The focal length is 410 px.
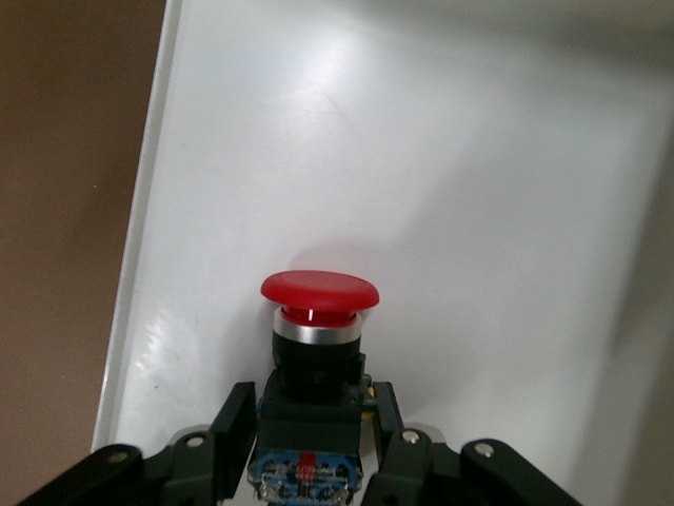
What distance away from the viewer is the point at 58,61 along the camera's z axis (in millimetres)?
284

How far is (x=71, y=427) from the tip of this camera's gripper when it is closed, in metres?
0.258

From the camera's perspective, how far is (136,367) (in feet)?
0.509

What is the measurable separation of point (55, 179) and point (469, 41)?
0.963 ft

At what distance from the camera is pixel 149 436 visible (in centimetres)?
15.9

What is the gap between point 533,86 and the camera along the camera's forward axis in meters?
0.148

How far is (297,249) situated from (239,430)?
2.57 inches

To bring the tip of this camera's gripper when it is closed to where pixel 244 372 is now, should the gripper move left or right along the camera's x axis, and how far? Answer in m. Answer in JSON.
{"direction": "left", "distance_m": 0.025}

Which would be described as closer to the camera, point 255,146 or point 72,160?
point 255,146

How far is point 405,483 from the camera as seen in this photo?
0.089 m

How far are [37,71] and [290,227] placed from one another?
0.867ft

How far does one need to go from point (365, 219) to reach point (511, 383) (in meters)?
0.086

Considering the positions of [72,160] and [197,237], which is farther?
[72,160]

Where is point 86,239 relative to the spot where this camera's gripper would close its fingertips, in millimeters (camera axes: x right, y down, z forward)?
(-175, -71, 134)

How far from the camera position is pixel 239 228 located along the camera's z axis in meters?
0.150

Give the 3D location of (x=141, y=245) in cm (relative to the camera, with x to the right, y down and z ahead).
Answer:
(-7.3, -0.4, 15.0)

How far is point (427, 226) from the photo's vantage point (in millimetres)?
152

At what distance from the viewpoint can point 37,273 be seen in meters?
0.300

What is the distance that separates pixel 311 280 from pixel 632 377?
0.437 feet

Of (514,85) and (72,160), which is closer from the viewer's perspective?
(514,85)

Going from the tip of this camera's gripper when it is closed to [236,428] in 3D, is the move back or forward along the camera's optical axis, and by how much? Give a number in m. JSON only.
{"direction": "back", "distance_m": 0.032}

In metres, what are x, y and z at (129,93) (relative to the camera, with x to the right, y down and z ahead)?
(-0.150, -0.115, 0.289)

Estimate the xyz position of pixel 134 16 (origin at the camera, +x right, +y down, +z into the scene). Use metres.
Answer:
(-0.144, -0.167, 0.283)

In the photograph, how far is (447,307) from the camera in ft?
0.510

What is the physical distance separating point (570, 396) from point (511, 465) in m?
0.077
